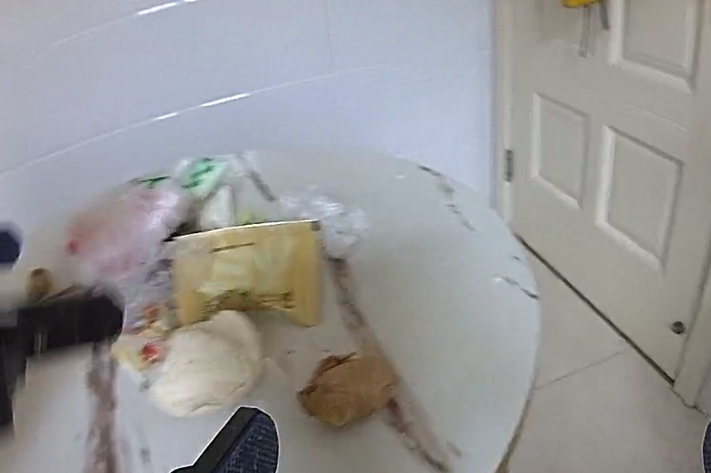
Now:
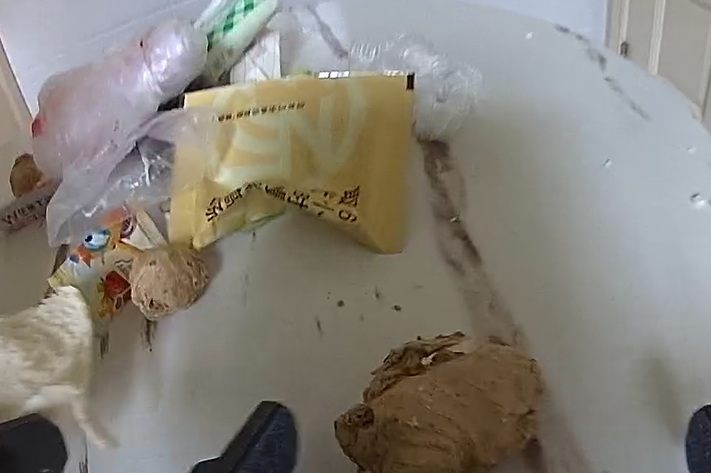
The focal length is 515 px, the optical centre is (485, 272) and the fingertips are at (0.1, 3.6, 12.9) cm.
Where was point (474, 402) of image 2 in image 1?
[363, 379]
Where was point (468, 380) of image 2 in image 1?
[360, 369]
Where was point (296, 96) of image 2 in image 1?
[249, 238]
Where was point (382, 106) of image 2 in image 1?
[302, 242]
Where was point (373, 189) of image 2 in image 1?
[300, 291]
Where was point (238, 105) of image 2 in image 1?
[214, 243]
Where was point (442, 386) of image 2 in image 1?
[348, 372]
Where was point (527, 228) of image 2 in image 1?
[391, 306]
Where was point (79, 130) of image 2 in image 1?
[110, 253]
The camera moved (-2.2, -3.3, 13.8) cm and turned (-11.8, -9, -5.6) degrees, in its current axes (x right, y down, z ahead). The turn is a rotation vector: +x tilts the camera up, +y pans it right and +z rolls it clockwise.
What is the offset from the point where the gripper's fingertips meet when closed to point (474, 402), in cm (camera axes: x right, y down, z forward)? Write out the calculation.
In image 1: (363, 379)
Lens distortion: small
Corrected for the turn = (363, 379) rotated by (11.8, 9, 5.6) degrees = (443, 262)
Parallax in y = 262 - 402 = -140 px
Pixels from centre = 262 - 272 = -10 px
Depth = (focal length * move down - pixels from centre * move ahead) / parallax = (515 * (-3.3) - (-10) * 13.8) / (-140) = (-1699.5 - (-138)) / (-140) = -1561.5 / (-140) = 11.2 cm
Right of the camera = (x - centre x) * depth / focal length = (474 - 485) * 11.2 / 515 = -0.2 cm
Down from the camera = (y - centre y) * depth / focal length = (402 - 272) * 11.2 / 515 = 2.8 cm
From the fingertips = (right, down, depth) - fingertips = (-0.2, 2.8, 11.2) - (0.1, 3.6, 12.9) = (-0.3, -0.8, -1.7) cm
Would the fingertips close on that exact spot? maybe
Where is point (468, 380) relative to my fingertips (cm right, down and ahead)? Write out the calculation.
In image 1: (360, 369)
Lens distortion: small
Corrected for the turn = (360, 369) rotated by (11.8, 9, 5.6) degrees = (441, 252)
Parallax in y = 252 - 380 = -128 px
Pixels from centre = 252 - 272 = -20 px
Depth = (focal length * move down - pixels from centre * move ahead) / parallax = (515 * (-3.3) - (-20) * 13.8) / (-128) = (-1699.5 - (-276)) / (-128) = -1423.5 / (-128) = 11.1 cm
Right of the camera = (x - centre x) * depth / focal length = (468 - 485) * 11.1 / 515 = -0.4 cm
Down from the camera = (y - centre y) * depth / focal length = (380 - 272) * 11.1 / 515 = 2.3 cm
From the fingertips = (right, down, depth) - fingertips = (-0.4, 2.3, 11.1) - (0.1, 3.6, 12.9) = (-0.5, -1.3, -1.8) cm
Would the fingertips close on that exact spot? maybe
